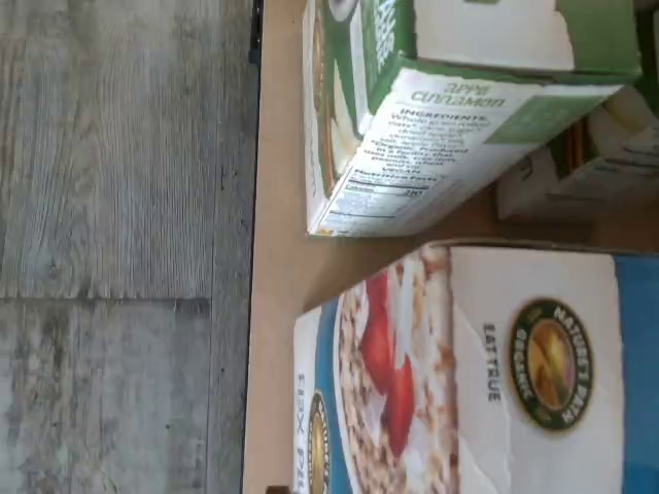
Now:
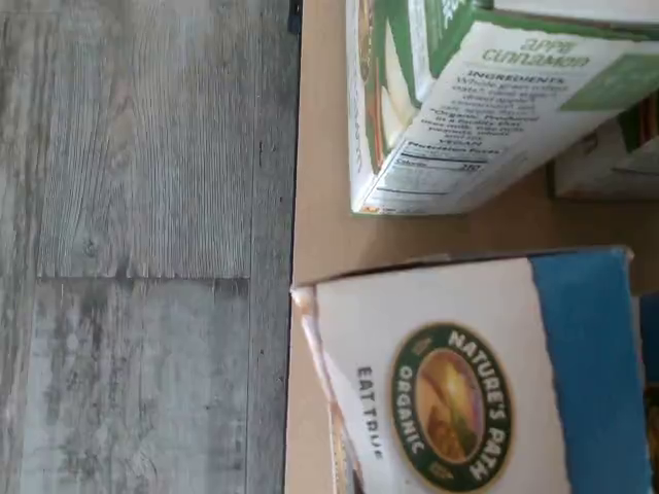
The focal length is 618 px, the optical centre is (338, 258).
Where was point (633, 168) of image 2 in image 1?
[566, 194]
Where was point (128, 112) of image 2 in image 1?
[92, 137]
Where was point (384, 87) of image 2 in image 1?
[333, 120]
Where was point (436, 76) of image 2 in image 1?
[373, 113]
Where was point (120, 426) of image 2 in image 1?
[81, 446]
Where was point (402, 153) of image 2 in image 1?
[349, 180]
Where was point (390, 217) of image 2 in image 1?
[344, 239]
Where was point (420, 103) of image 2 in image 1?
[362, 135]
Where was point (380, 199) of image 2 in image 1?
[333, 221]
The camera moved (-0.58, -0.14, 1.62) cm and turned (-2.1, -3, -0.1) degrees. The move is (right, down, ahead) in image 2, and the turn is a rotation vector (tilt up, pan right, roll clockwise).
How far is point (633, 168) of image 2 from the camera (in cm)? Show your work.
Match in image 1: (566, 194)
Lens distortion: small
With the camera's turn undone = (566, 194) rotated by (2.1, 3, 0.1) degrees = (605, 170)
Disparity in x = 605 − 633 = -28 px
Pixels from centre = 605 − 338 = 267 px
Depth = (focal length × move right − pixels from centre × move ahead) / disparity = (618 × (-0.58) − 267 × 1.62) / (-28) = (-358.44 − 432.54) / (-28) = -790.98 / (-28) = 28.2 cm
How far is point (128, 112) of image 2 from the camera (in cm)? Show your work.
Match in image 1: (92, 137)
Lens distortion: small
With the camera's turn undone = (92, 137) rotated by (2.1, 3, 0.1) degrees = (127, 115)
Disparity in y = 115 − 112 = 3 px, too small to triangulate
Depth by eye ≈ 41.4 cm
